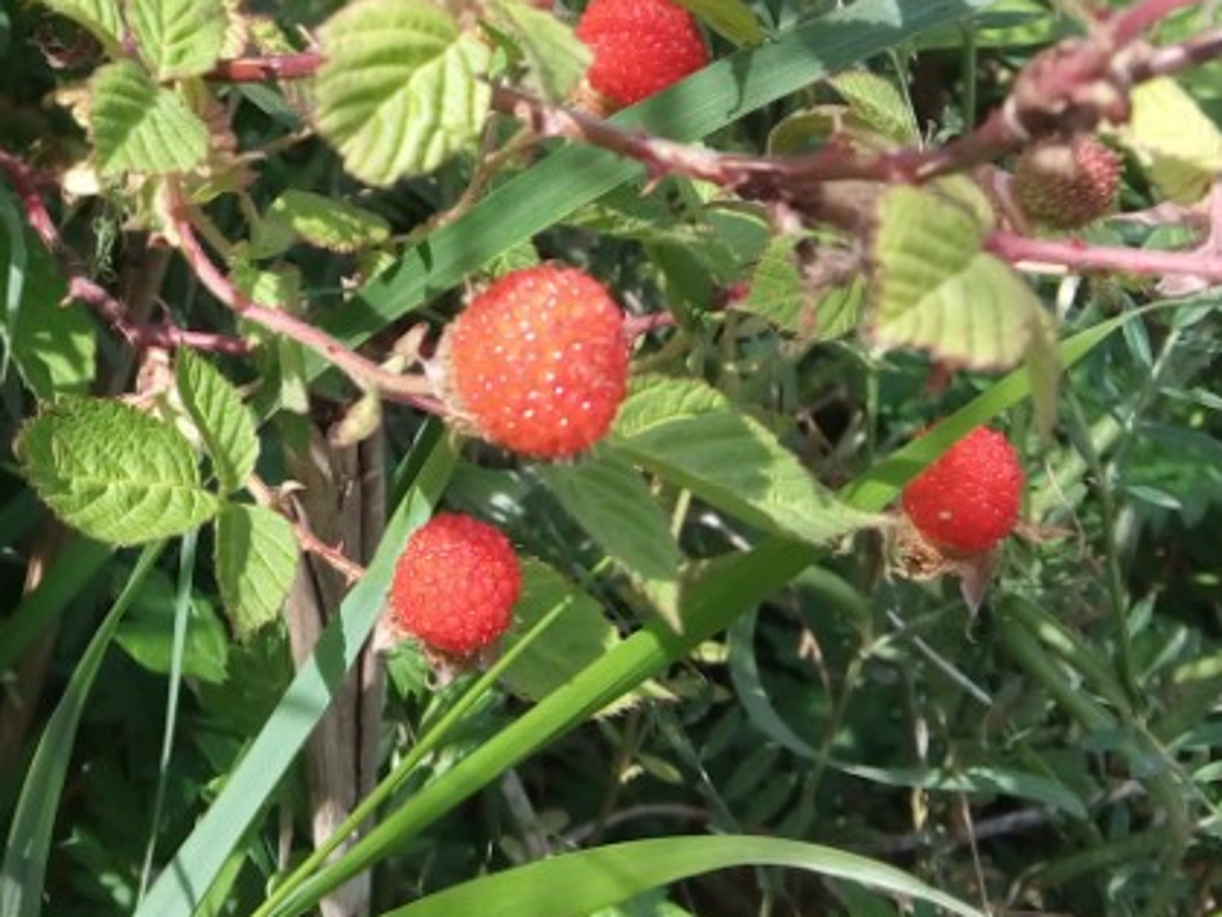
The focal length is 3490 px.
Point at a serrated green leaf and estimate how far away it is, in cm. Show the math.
Position in the image: (728, 461)
Edges: (627, 400), (853, 531)
Apparent size = √((853 - 627)² + (531 - 400)²) = 261 px
True size ≈ 2.3 cm
Depth = focal length × true size / apparent size = 3490 × 2.3 / 261 = 30.8 cm
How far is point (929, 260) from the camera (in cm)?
25.5
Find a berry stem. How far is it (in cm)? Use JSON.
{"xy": [1191, 263], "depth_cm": 27.1}
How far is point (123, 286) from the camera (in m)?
0.38
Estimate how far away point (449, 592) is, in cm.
31.7
